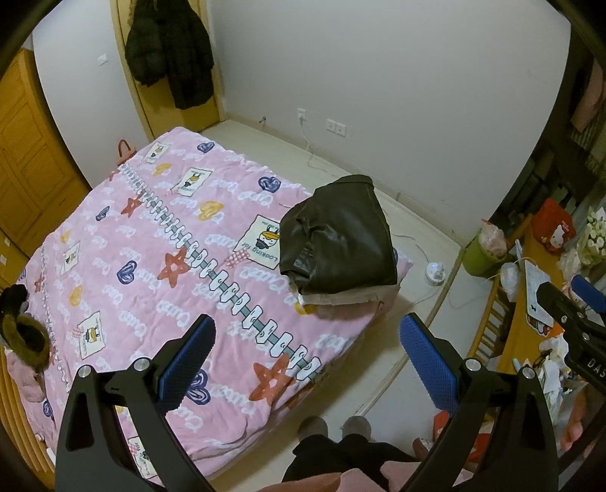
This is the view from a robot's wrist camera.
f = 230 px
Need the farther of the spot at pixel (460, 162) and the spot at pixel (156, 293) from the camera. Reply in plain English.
That would be the spot at pixel (460, 162).
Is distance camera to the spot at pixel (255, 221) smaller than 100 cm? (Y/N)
Y.
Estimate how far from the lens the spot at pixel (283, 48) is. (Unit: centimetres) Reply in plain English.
129 cm from the camera.
